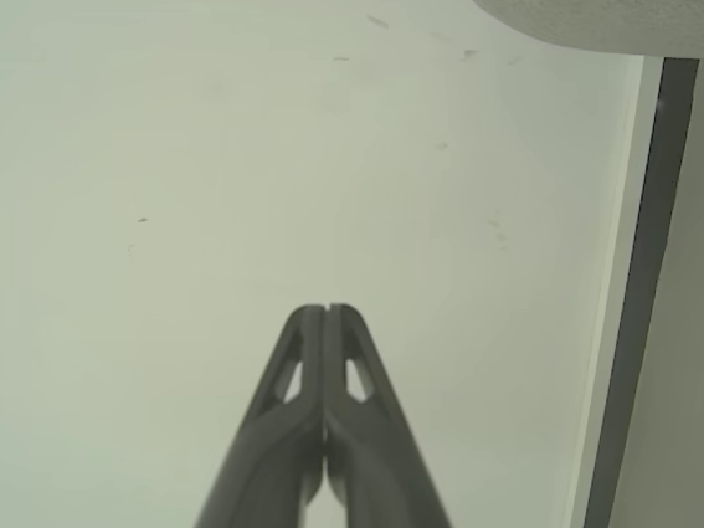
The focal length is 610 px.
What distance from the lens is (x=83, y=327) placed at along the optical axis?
2.188 ft

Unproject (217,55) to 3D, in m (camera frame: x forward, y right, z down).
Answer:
(0.582, -0.126, -0.196)

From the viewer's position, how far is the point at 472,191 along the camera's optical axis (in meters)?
0.65

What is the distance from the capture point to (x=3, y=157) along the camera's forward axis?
0.60 metres

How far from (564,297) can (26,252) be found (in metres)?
0.60

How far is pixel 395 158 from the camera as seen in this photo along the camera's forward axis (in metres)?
0.63

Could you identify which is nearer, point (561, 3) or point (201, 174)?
point (561, 3)

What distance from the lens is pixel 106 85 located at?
0.58 metres

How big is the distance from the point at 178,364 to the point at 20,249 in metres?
0.21

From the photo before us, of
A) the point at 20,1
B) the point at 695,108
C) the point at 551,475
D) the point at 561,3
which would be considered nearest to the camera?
the point at 561,3

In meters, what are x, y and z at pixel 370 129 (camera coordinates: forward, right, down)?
(0.620, 0.019, -0.135)

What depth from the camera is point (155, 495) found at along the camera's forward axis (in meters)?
0.75

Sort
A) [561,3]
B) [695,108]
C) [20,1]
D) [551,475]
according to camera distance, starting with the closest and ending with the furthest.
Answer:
[561,3] → [20,1] → [695,108] → [551,475]

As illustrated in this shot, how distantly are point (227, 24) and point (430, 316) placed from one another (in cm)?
37.1

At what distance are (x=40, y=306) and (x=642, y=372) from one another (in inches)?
28.47

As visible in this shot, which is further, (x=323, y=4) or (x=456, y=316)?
(x=456, y=316)

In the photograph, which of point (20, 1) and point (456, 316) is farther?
point (456, 316)

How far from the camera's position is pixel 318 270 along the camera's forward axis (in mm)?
668

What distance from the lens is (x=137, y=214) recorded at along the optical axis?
2.066ft

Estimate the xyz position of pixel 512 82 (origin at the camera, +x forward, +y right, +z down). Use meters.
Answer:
(0.614, 0.160, -0.180)

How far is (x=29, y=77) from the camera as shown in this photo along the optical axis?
573mm

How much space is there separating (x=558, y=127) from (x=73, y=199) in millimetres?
502

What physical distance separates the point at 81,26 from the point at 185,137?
13.1cm
